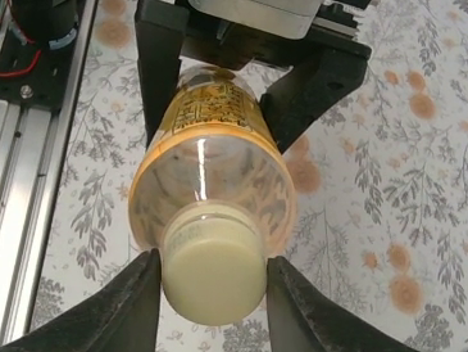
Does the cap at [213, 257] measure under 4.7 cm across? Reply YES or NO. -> YES.
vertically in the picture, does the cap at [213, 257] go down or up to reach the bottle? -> Up.
